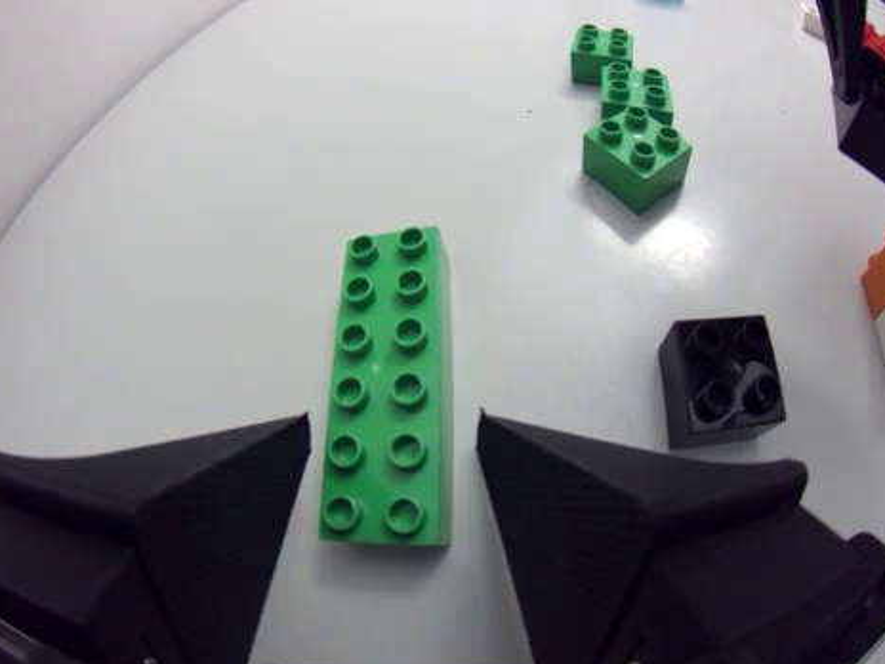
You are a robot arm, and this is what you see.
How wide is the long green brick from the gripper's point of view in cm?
The breadth of the long green brick is about 3.2 centimeters.
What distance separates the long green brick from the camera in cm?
The camera is separated from the long green brick by 11.3 centimeters.
